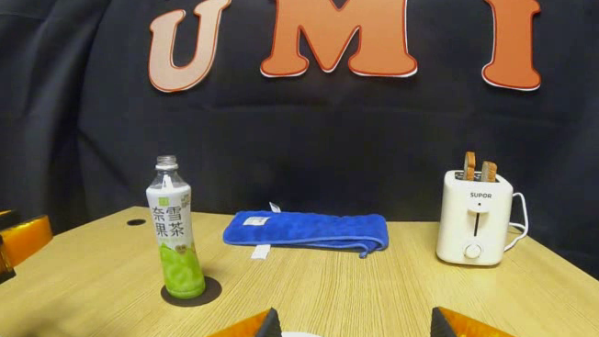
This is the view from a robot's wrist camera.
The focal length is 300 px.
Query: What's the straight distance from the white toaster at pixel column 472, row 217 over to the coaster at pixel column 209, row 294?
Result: About 44.2 cm.
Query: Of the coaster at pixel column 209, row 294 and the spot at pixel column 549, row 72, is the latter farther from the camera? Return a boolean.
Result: True
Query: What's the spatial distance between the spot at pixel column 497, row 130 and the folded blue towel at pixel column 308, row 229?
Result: About 53.3 cm.
